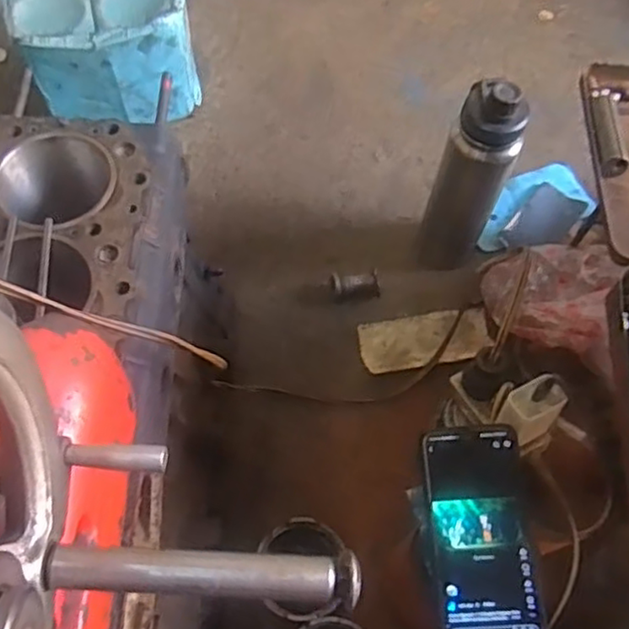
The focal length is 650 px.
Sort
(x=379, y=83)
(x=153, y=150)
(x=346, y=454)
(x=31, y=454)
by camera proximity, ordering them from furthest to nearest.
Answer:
1. (x=379, y=83)
2. (x=346, y=454)
3. (x=153, y=150)
4. (x=31, y=454)

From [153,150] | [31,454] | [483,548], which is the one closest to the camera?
[31,454]

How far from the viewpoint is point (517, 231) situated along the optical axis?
36.02 inches

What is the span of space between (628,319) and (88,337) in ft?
1.137

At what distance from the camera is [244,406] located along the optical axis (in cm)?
75.6

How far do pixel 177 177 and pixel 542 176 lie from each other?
58.7 cm

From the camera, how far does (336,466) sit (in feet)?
2.447

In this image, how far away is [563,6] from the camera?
1.159 m

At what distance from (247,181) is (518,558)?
0.640m

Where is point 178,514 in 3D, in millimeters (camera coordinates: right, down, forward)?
(-137, 201, 637)

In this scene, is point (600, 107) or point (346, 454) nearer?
point (600, 107)

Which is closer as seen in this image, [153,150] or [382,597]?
[153,150]

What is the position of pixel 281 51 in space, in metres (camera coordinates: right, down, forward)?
(-0.055, -0.420, 1.080)

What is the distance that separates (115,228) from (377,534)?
1.391 ft

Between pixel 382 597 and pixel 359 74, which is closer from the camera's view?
pixel 382 597

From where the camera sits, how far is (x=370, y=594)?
2.239 ft

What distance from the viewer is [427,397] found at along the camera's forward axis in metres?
0.806

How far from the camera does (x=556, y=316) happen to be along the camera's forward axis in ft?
2.375

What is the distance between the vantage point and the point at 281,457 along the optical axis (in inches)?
28.93

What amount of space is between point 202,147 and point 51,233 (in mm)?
486

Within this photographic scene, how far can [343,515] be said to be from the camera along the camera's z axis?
2.335 ft

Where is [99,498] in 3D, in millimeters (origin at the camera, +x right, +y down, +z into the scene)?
(-127, 108, 372)

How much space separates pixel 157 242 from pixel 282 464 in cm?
31.4
